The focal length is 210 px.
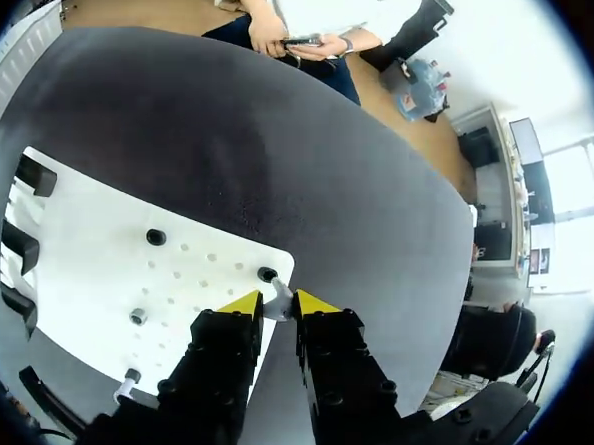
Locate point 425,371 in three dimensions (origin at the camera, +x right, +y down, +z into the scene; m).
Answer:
(0.221, 0.252, 0.241)

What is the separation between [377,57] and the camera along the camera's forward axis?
51.88 inches

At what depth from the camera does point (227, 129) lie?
15.2 centimetres

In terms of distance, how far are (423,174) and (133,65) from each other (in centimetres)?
37.2

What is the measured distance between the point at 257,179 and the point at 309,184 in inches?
1.75

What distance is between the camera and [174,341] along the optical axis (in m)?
0.118

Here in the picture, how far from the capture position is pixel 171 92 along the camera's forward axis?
5.26 inches

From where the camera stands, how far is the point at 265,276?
145 millimetres

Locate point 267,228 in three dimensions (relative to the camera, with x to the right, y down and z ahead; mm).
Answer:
(-22, 5, 159)

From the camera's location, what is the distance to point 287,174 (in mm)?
169

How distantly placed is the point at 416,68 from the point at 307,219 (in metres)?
1.923

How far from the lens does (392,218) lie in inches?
8.39

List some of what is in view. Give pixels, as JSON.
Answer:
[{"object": "white board", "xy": [88, 273]}]

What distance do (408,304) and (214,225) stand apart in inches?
9.06

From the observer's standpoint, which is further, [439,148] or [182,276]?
[439,148]

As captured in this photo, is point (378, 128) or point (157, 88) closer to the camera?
point (157, 88)

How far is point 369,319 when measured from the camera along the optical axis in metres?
0.192

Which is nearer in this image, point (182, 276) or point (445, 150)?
point (182, 276)
